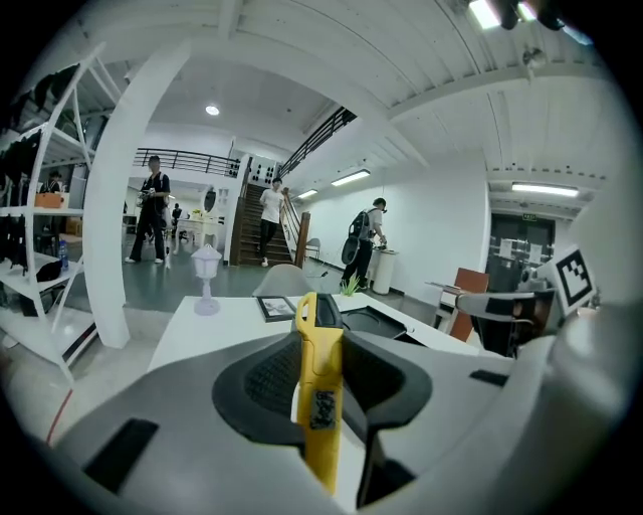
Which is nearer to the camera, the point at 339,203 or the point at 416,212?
the point at 416,212

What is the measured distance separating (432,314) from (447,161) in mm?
2596

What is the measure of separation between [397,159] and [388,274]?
2.33 metres

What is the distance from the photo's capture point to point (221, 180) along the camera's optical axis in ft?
16.32

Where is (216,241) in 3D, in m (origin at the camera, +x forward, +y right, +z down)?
(2.675, -2.090, -0.301)

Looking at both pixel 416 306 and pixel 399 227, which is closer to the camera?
pixel 416 306

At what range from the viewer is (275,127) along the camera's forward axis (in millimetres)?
5293

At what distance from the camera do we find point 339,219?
428.3cm

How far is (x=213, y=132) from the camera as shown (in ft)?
15.13

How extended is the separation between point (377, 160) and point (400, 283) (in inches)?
101.64

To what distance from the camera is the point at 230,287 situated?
1.82m

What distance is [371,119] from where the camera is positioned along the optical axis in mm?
1510

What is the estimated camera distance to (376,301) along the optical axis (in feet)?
2.38

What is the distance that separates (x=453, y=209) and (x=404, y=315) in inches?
94.75

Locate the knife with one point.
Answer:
[318,393]

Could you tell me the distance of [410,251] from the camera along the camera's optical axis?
2.53 metres

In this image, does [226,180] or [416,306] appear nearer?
[416,306]

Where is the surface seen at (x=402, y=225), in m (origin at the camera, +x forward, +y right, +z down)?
(2.686, 1.561, -0.600)
